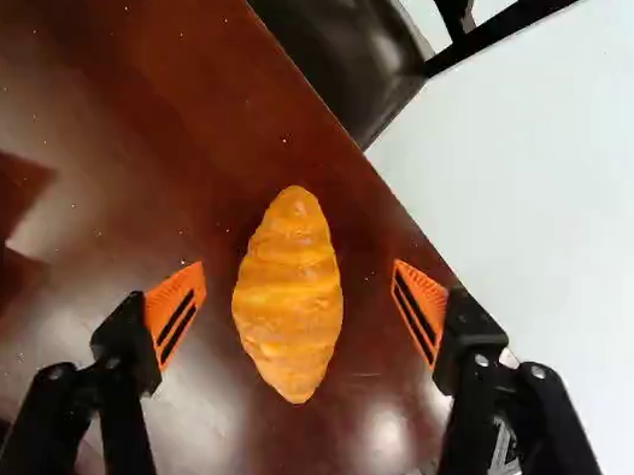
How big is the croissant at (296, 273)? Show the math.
Actual span: about 11.6 cm
Endpoints: (267, 381), (316, 200)
Span in pixels = sqrt((316 - 267)^2 + (381 - 200)^2) = 188 px
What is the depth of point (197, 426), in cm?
22.9
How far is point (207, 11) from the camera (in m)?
0.164
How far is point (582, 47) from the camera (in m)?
0.798
